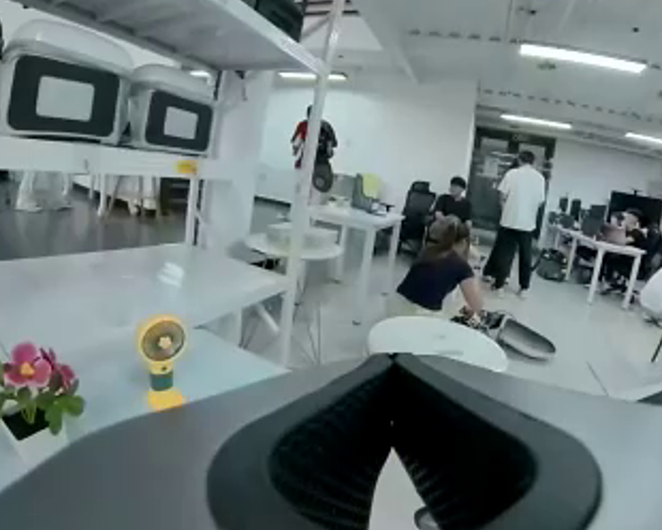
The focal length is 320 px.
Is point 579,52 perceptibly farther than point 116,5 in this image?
Yes

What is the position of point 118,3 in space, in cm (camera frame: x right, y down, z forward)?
(-65.3, -69.7, 66.8)

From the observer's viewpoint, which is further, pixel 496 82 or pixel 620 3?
pixel 496 82

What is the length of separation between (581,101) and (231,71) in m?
5.08

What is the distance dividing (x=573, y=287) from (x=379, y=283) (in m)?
2.98

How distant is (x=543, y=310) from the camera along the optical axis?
3.04 metres

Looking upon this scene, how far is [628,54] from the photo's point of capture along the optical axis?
2.04m

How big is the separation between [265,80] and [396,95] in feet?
11.48

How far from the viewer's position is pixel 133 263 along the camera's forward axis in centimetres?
116.0

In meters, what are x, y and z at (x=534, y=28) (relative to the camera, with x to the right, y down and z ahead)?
(2.064, -2.375, 2.296)

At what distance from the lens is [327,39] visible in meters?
1.07

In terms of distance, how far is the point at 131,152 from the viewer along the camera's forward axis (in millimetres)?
603

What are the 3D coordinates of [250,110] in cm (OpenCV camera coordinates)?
(-41.0, -73.2, 144.1)

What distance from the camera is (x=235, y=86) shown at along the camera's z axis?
136.0cm

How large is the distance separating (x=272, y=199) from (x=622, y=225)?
5.25 metres

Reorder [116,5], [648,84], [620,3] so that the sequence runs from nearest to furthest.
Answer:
[116,5] < [620,3] < [648,84]

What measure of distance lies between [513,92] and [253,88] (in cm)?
447.0

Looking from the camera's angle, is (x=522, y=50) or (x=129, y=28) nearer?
(x=129, y=28)

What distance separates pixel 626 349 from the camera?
7.239 feet

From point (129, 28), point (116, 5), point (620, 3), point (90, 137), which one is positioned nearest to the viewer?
point (90, 137)

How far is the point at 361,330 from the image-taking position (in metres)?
2.36

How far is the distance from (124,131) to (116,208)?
337.0 centimetres

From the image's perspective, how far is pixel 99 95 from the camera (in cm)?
58.4
